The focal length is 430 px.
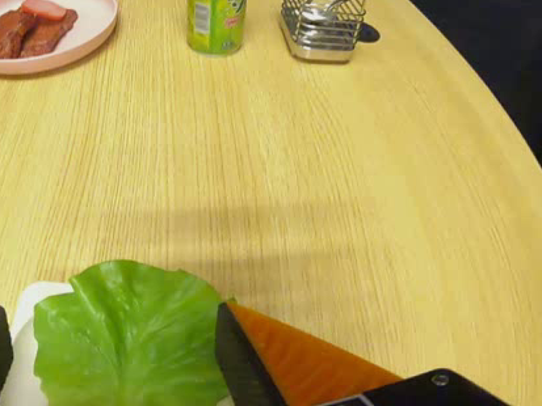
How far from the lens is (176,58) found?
0.407 m

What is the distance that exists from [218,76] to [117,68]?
0.337 ft

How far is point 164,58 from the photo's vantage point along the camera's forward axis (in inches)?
15.96

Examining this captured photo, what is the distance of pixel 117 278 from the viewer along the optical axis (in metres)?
0.218

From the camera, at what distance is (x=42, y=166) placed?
12.09 inches

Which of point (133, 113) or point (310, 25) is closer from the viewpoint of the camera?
point (133, 113)

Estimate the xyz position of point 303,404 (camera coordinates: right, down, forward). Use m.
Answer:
(0.013, 0.057, 0.097)

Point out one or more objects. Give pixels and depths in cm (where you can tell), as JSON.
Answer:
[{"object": "wooden table", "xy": [246, 174], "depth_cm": 33.2}, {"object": "green lettuce leaf", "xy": [126, 364], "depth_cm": 19.3}, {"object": "wire cutlery basket", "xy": [324, 7]}]

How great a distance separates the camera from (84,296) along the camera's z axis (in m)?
0.203

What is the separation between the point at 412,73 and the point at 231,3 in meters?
0.217

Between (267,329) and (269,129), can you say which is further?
(269,129)

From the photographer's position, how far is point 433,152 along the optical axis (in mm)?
376

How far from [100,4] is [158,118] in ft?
0.767

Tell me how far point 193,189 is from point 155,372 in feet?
0.542

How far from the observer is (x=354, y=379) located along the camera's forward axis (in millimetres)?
109

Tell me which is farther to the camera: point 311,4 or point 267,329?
point 311,4

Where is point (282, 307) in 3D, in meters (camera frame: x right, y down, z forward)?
(0.011, 0.077, 0.277)

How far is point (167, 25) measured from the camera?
444mm
